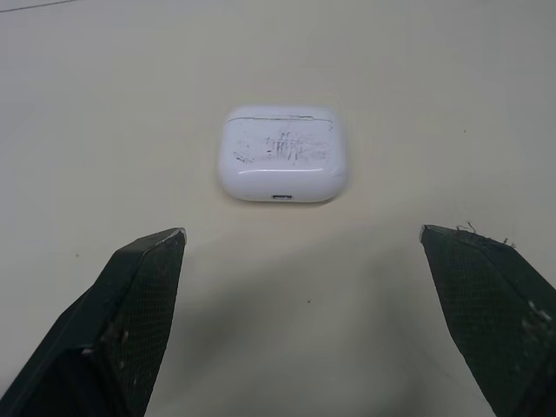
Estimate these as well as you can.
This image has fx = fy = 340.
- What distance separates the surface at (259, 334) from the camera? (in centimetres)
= 10.3
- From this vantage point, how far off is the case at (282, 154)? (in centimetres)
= 12.3
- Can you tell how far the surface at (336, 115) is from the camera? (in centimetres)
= 13.6
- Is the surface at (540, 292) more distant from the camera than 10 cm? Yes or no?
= no
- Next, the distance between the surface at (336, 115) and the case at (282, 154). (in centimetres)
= 3.0
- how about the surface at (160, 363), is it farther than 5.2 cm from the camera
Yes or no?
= yes
